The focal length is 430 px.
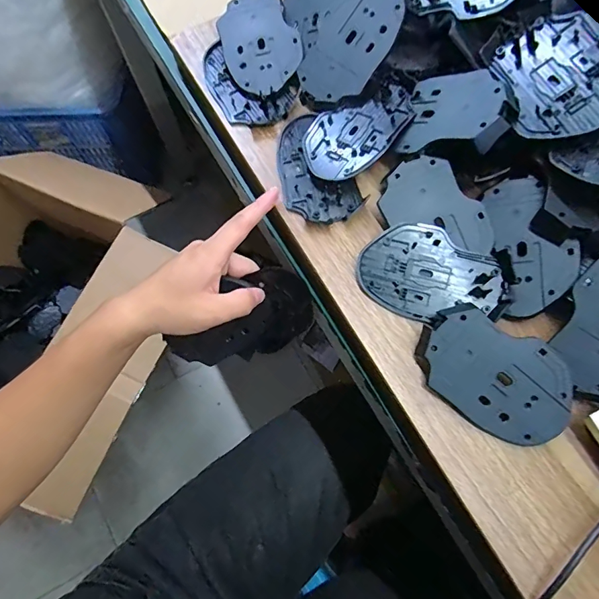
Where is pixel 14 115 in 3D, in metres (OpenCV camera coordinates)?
(-0.674, -0.433, 1.029)

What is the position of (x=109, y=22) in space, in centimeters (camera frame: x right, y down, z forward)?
(-39.5, -57.1, 92.0)

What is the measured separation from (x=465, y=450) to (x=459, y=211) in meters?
0.188

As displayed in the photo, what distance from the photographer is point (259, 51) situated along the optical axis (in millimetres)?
427

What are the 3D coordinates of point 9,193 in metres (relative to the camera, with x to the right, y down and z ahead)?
(-0.632, -0.230, 0.935)

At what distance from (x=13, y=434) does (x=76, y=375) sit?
0.069 metres

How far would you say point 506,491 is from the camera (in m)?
0.296

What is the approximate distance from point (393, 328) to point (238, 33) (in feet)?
1.070

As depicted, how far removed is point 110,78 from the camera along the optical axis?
39.98 inches

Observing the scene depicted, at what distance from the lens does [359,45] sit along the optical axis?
0.397 metres

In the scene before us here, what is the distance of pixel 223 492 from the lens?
1.624 feet

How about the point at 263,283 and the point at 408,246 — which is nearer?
the point at 408,246

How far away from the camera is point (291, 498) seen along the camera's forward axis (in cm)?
49.5

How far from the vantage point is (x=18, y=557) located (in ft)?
3.006

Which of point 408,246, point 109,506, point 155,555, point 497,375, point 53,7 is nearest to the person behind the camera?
point 497,375

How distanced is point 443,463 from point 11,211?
1056 mm

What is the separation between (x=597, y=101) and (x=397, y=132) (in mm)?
142

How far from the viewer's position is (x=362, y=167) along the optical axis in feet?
1.225

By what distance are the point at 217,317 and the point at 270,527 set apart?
275mm

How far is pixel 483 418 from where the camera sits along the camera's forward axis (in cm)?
30.8

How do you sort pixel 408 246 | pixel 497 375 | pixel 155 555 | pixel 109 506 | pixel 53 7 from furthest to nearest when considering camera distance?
pixel 109 506 > pixel 53 7 > pixel 155 555 > pixel 408 246 > pixel 497 375

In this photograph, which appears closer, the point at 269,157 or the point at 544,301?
the point at 544,301
